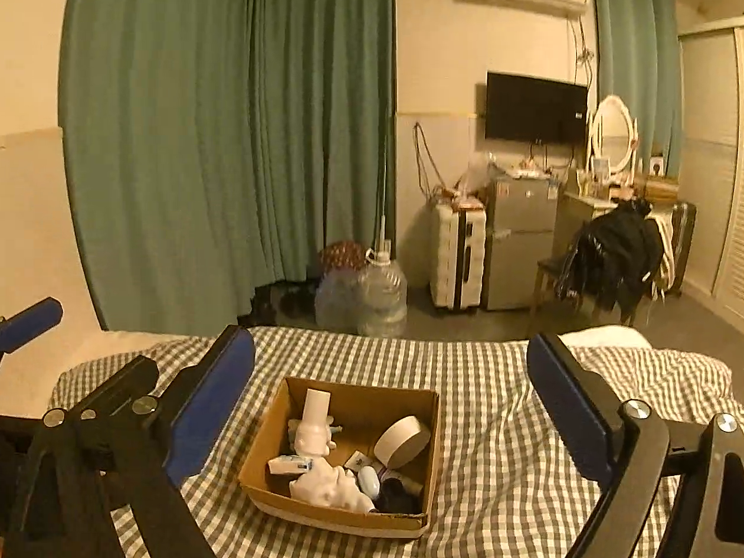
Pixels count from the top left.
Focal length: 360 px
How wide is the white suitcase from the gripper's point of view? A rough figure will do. 28 centimeters
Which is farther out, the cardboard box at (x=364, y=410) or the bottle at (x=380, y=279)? the bottle
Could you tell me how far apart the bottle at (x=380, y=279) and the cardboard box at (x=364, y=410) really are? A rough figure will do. 129 centimeters
